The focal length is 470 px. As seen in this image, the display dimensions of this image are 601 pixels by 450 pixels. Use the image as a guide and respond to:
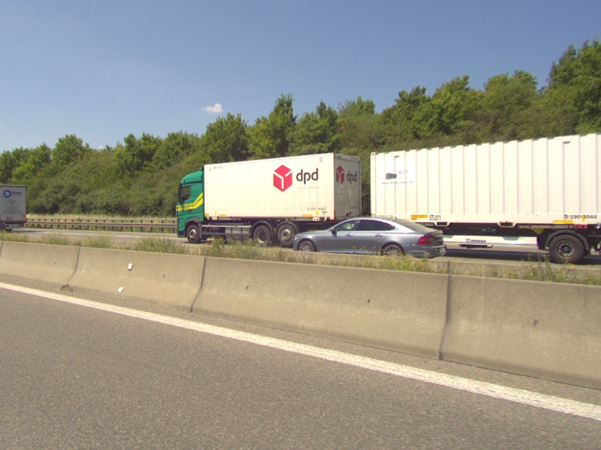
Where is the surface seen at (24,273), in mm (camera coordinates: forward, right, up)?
(9682, -6019, -1039)

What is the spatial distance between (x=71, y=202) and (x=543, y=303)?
6533cm

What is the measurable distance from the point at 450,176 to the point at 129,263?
12560 millimetres

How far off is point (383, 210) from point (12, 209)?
32.9 meters

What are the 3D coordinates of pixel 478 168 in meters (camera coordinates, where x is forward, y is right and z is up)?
(16.82, 5.84, 1.84)

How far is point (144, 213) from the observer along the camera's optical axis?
5184 cm

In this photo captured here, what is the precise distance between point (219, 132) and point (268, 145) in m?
7.49

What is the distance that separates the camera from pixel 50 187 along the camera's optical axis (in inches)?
2497

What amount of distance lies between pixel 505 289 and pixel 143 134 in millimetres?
63881

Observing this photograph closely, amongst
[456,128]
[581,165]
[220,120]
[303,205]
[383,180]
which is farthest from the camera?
[220,120]

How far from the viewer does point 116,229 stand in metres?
45.0

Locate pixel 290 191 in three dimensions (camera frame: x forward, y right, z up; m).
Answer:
(20.94, -0.48, 1.44)

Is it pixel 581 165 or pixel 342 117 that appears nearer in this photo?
pixel 581 165

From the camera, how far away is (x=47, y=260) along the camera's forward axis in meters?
9.43

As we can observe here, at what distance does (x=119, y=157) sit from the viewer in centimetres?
6084

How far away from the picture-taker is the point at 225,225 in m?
23.2

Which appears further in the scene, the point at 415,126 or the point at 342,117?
the point at 342,117

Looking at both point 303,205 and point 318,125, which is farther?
point 318,125

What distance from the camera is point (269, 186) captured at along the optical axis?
21.5m

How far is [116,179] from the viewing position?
60.2 m

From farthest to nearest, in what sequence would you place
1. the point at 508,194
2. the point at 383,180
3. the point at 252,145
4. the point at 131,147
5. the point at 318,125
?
the point at 131,147 → the point at 252,145 → the point at 318,125 → the point at 383,180 → the point at 508,194

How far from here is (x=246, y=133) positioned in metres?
60.4

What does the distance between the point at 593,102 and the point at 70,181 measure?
203 ft
